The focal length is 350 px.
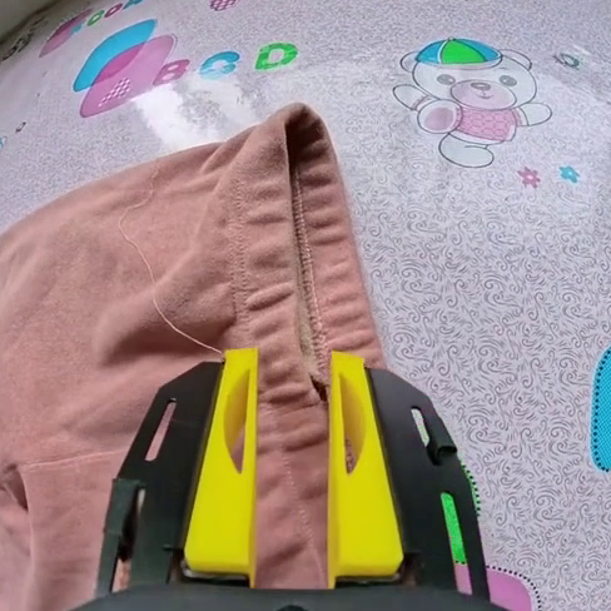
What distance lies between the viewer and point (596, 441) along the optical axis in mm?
249

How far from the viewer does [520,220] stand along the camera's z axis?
1.058 ft

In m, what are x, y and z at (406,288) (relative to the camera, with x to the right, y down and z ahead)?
(0.096, -0.017, 0.334)

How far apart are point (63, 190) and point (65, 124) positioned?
201mm

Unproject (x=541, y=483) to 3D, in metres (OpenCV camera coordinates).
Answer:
(0.218, 0.154, 0.253)

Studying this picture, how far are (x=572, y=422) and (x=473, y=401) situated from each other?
10.2 centimetres

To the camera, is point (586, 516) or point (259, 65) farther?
point (259, 65)

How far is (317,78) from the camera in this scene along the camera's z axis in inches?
17.19

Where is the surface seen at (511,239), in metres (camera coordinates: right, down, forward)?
(0.205, -0.070, 0.320)

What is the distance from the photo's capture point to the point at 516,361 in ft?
0.953

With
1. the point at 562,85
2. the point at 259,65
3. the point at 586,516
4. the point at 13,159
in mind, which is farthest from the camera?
the point at 13,159

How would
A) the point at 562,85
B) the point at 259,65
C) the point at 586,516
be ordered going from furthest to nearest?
the point at 259,65 > the point at 562,85 > the point at 586,516

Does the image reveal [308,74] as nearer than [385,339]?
No

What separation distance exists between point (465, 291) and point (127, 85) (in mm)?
674

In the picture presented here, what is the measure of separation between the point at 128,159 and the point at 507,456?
0.621 m

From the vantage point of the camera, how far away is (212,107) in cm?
47.1

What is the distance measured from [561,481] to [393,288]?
24.6 centimetres

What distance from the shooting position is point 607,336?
10.68 inches

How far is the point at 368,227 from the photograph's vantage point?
36.1cm

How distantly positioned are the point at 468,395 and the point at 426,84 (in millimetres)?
373

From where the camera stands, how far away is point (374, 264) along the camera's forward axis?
0.349m

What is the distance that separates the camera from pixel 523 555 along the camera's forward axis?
0.238 metres

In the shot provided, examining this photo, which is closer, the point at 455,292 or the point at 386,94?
the point at 455,292
